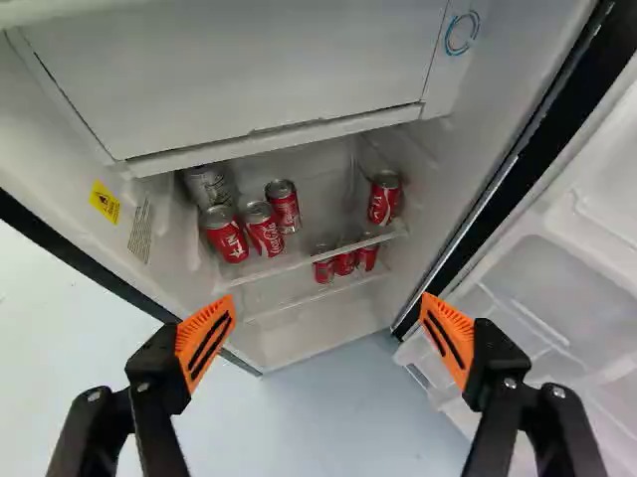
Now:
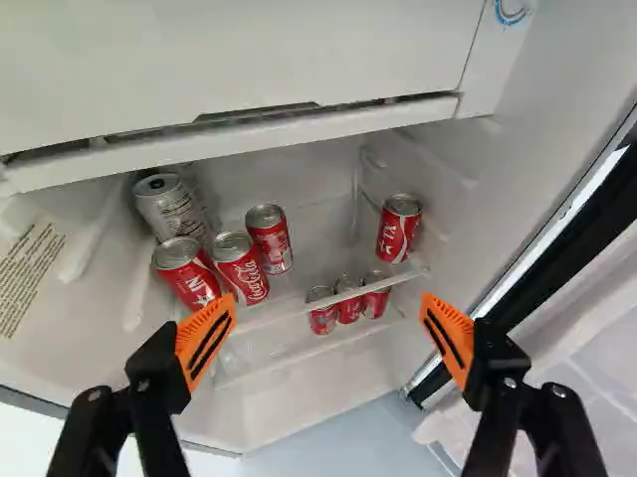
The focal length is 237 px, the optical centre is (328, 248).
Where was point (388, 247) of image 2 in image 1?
[376, 213]
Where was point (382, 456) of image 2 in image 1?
[370, 374]
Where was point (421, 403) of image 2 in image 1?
[402, 338]
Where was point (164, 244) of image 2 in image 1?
[208, 211]
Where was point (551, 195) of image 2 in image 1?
[481, 177]
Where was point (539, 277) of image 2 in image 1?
[475, 234]
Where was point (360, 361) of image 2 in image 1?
[355, 307]
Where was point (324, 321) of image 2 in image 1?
[326, 272]
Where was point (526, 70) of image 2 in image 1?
[469, 86]
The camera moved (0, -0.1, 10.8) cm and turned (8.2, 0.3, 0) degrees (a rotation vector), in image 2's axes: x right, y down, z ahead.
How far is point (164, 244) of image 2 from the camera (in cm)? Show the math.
Match in image 1: (208, 211)
Lens distortion: small
With the camera's turn undone = (208, 211) rotated by (-8.2, -0.3, 0) degrees = (208, 245)
Parallax in x = 208 - 164 = 44 px
Pixels from centre = 208 - 328 = -120 px
Depth = (focal length * move right - pixels from centre * move ahead) / parallax = (237 * 0 - (-120) * 10.8) / 44 = (0 - (-1296)) / 44 = 1296 / 44 = 29.5 cm
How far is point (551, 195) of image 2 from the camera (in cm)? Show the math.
Match in image 1: (481, 177)
Lens distortion: small
With the camera's turn undone = (481, 177) rotated by (-8.2, -0.3, 0) degrees = (474, 213)
Parallax in x = 474 - 551 = -77 px
Pixels from centre = 474 - 328 = 146 px
Depth = (focal length * move right - pixels from centre * move ahead) / parallax = (237 * 0 - 146 * 10.8) / (-77) = (0 - 1576.8) / (-77) = -1576.8 / (-77) = 20.5 cm
